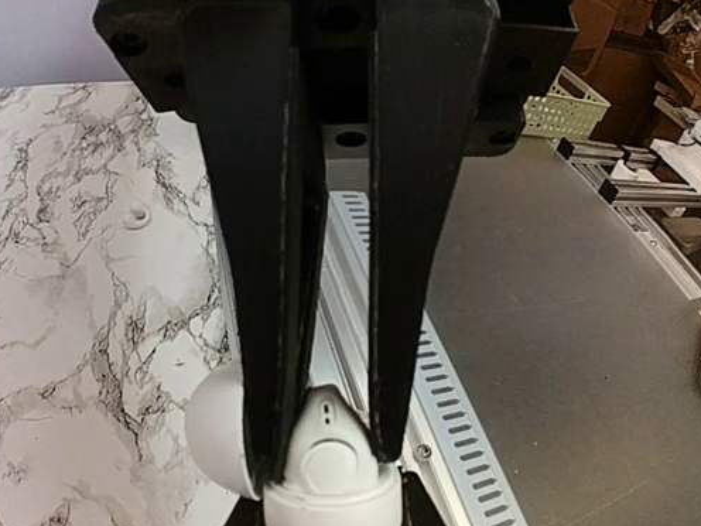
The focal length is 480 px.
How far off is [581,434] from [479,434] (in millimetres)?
91

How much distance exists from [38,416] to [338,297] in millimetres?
238

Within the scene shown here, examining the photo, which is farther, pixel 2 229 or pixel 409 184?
pixel 2 229

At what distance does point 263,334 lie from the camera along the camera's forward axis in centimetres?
7.1

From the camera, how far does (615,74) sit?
2361 millimetres

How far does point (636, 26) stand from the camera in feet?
7.223

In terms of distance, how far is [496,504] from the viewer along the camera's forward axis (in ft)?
0.907

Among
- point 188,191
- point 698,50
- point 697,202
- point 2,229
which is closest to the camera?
point 2,229

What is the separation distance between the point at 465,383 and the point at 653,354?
0.227 m

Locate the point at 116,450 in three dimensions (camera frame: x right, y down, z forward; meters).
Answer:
(-0.139, 0.114, 0.249)

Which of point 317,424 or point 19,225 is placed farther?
point 19,225

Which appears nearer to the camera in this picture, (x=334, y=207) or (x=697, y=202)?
(x=334, y=207)

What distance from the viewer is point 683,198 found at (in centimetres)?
68.7

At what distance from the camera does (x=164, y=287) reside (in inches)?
13.68

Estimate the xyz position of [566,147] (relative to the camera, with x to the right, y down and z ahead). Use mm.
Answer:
(340, -178, 685)

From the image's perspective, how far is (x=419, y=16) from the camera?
6.5 cm

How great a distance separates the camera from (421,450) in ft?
0.963

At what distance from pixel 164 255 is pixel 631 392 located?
42.0 cm

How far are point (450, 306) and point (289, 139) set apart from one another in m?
0.348

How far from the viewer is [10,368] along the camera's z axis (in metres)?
0.263

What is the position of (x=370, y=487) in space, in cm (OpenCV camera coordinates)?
(0.3, 3.5, 7.0)

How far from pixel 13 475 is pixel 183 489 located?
0.107m

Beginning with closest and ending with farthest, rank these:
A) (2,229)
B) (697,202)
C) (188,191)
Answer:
(2,229) < (188,191) < (697,202)
